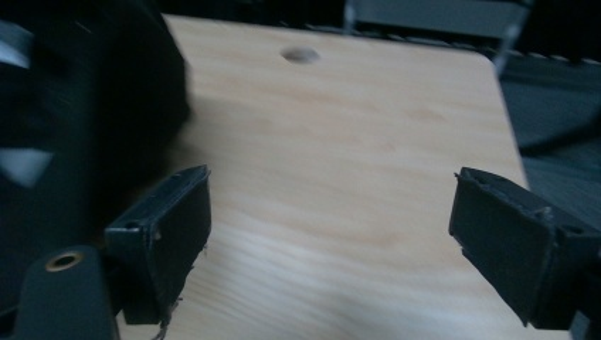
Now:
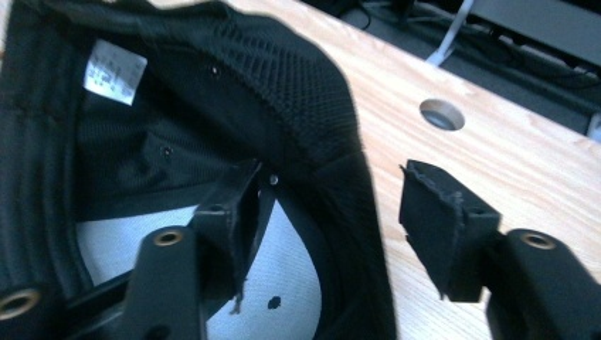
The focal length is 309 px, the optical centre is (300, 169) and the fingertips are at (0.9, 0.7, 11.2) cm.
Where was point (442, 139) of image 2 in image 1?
[303, 69]
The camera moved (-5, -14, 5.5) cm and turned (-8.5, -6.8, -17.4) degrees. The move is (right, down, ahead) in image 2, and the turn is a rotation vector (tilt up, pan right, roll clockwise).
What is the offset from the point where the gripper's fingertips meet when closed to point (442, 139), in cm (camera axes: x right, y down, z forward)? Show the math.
Match in image 1: (303, 69)
Lens distortion: small
Without the rotation = (303, 69) rotated by (8.5, 6.8, 17.4) degrees = (380, 26)
Disparity in y = 26 − 139 = -113 px
Pixels from centre = 26 − 169 = -143 px
Depth = (focal length × move down − pixels from centre × move ahead) / disparity = (309 × (-14) − (-143) × 5.5) / (-113) = (-4326 − (-786.5)) / (-113) = -3539.5 / (-113) = 31.3 cm
Right of the camera ≈ 14.6 cm
Down from the camera ≈ -3.1 cm
Offset = (right, down, depth) − fingertips = (14.6, -3.1, 31.3) − (0.9, 0.7, 11.2) = (13.7, -3.8, 20.1) cm
Would the fingertips close on that exact spot? no
